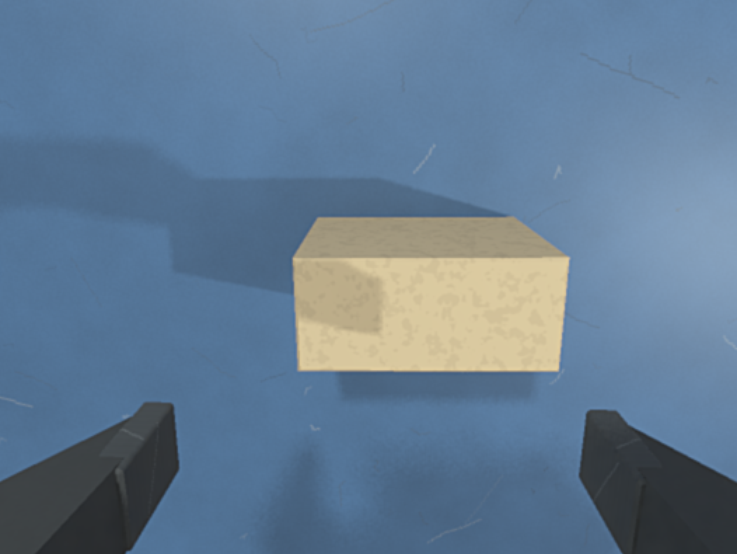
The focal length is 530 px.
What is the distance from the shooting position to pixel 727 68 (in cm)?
17.5

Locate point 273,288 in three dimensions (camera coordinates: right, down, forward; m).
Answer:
(-0.036, 0.004, 0.201)

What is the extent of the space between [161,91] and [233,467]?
0.491ft

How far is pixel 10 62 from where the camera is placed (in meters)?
0.18

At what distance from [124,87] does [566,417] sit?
0.21 meters

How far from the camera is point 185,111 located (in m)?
0.18

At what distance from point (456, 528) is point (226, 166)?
0.577 ft

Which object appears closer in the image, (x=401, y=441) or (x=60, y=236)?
(x=60, y=236)

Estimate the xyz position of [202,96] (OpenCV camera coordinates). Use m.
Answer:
(-0.057, -0.062, 0.181)

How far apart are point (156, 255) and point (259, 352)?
0.175 ft

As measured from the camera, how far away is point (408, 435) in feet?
0.71

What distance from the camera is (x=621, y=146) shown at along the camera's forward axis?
0.18m

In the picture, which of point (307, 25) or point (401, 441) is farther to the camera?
point (401, 441)

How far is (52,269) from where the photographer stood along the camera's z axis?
0.20 meters

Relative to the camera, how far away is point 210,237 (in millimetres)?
196

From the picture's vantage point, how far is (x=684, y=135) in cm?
18.2
